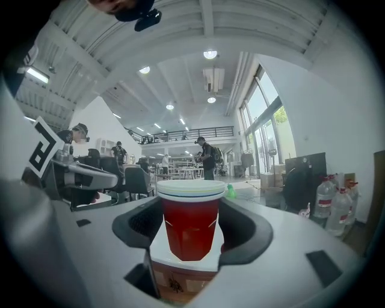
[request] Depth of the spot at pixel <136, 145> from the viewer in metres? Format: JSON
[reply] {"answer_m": 5.1}
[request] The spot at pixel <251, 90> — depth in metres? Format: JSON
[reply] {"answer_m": 3.4}
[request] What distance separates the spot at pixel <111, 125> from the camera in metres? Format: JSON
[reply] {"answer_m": 3.2}
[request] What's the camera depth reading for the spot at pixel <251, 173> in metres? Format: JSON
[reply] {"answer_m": 4.5}
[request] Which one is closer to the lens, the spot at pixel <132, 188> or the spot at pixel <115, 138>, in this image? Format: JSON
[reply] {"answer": "spot at pixel <132, 188>"}
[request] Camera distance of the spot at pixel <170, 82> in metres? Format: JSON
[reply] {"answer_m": 4.9}
